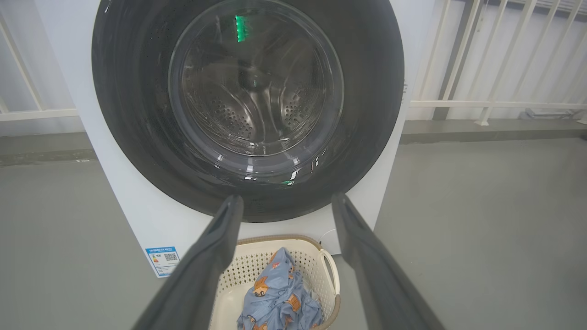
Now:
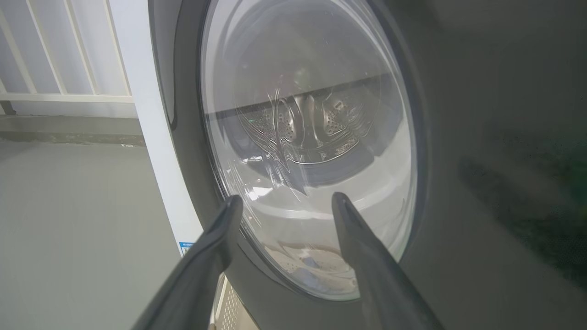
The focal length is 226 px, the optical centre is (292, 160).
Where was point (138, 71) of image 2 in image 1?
[78, 80]
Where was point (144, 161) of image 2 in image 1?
[103, 175]
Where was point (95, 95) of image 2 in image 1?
[41, 111]
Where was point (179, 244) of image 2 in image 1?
[146, 251]
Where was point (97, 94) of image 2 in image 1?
[44, 110]
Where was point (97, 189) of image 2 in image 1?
[54, 209]
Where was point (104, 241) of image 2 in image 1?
[67, 261]
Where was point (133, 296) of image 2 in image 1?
[104, 311]
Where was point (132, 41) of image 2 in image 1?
[68, 51]
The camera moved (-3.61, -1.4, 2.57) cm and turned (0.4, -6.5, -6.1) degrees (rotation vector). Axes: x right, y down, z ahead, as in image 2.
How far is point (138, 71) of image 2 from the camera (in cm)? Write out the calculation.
In image 1: (78, 80)
Lens distortion: too large to triangulate
Depth by eye ≈ 32.7 cm
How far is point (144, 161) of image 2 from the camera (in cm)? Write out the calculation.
In image 1: (103, 175)
Lens distortion: small
Without the rotation = (103, 175) rotated by (-0.4, 6.5, 6.1) degrees = (142, 158)
Parallax in y = 158 - 161 = -3 px, too small to triangulate
Depth by eye ≈ 101.7 cm
